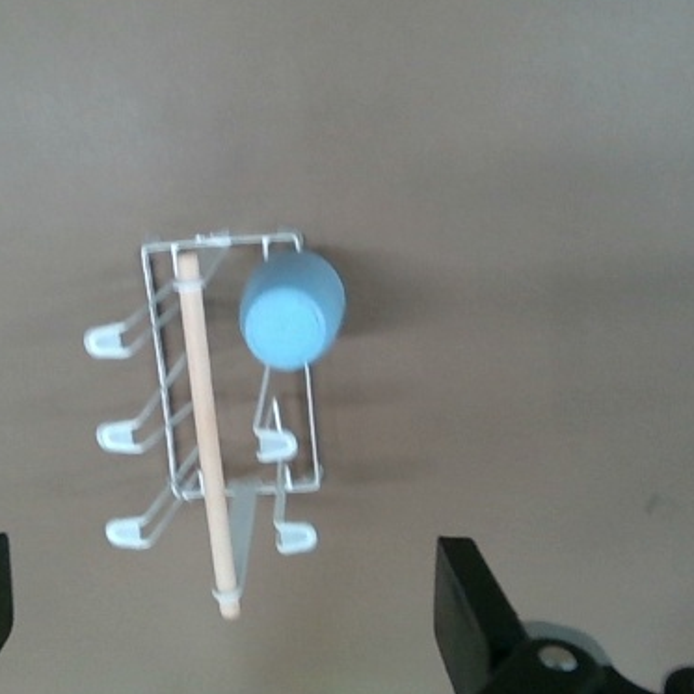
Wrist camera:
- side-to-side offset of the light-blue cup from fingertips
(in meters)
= right: 0.027
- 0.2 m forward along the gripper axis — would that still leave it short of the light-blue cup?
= yes
